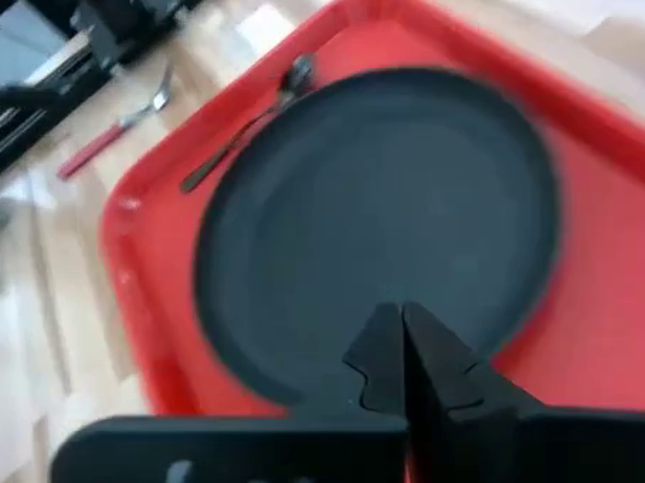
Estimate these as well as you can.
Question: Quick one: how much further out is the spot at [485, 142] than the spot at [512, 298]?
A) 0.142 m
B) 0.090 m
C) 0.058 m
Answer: C

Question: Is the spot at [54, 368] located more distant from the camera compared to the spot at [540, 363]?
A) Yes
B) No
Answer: A

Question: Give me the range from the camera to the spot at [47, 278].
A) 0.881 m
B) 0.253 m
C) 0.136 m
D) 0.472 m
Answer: D

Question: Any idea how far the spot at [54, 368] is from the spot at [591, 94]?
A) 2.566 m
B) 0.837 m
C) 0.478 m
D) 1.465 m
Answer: C

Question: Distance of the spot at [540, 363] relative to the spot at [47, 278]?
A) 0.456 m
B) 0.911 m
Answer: A

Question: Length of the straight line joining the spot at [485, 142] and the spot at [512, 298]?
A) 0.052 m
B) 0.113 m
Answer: B

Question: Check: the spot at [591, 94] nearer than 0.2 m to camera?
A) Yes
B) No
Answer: B

